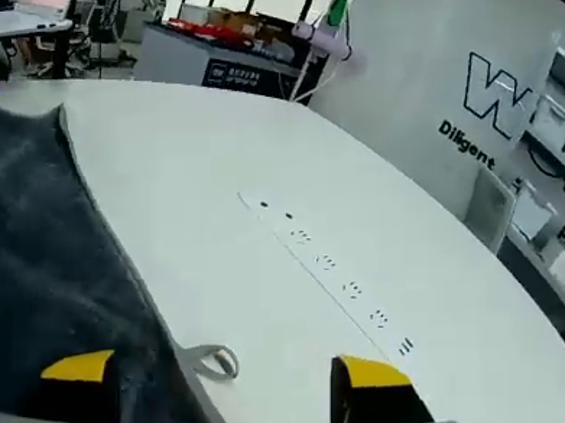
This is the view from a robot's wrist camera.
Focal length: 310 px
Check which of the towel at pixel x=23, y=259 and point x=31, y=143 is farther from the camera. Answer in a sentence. Looking at the towel at pixel x=23, y=259 and point x=31, y=143, the one further back is point x=31, y=143.
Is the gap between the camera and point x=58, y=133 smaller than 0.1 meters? no
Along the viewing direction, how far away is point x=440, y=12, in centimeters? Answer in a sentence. Point x=440, y=12 is at a depth of 177.4 centimeters.
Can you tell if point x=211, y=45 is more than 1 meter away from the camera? yes
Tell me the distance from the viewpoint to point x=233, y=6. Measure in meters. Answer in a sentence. From the viewpoint of this photo, point x=233, y=6 is 3.668 meters away.
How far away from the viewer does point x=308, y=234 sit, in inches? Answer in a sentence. From the viewpoint of this photo, point x=308, y=234 is 14.1 inches away.
